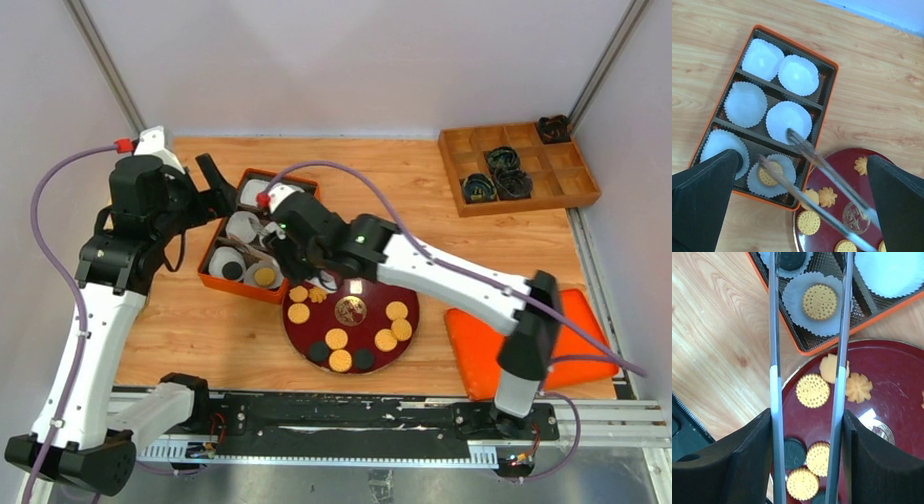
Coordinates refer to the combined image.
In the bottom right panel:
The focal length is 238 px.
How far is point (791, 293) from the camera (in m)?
0.316
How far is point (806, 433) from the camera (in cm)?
35.0
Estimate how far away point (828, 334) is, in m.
0.321
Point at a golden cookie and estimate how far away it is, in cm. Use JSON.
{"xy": [819, 301], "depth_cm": 32.1}
